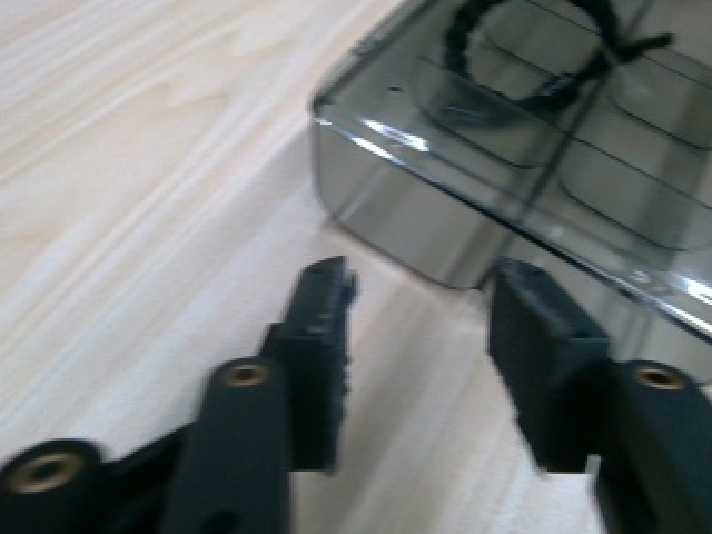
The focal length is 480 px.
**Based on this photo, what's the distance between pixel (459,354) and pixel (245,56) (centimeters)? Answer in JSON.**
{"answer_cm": 14.7}

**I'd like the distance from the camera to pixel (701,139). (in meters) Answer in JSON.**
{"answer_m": 0.200}

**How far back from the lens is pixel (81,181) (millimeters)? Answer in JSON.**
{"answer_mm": 166}

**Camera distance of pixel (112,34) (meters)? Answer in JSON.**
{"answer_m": 0.201}

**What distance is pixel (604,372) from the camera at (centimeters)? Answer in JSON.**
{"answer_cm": 7.2}

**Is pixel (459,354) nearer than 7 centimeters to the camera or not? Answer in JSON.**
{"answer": false}

